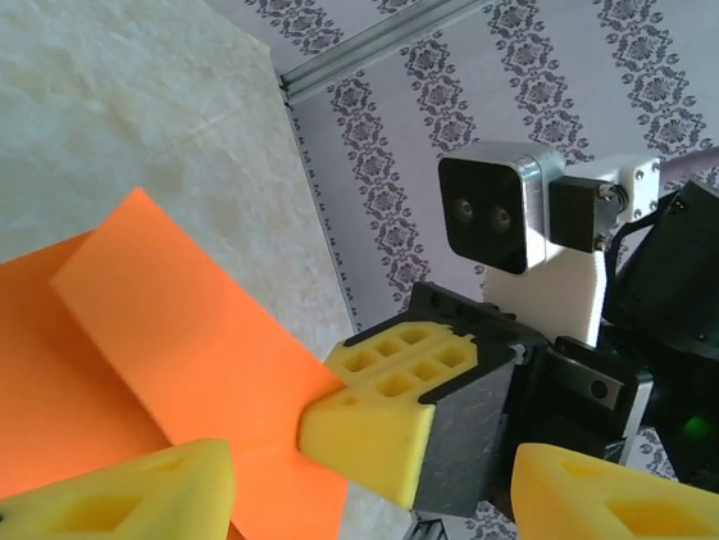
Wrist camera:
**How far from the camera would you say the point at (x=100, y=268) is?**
9.9 cm

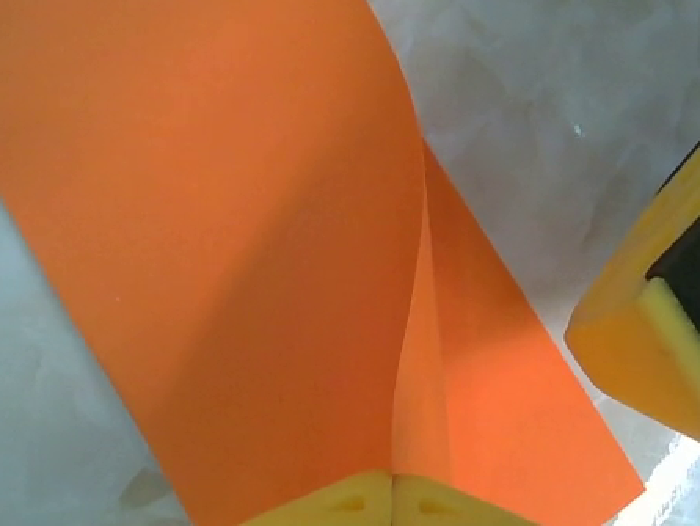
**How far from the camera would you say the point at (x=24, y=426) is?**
13.9 cm

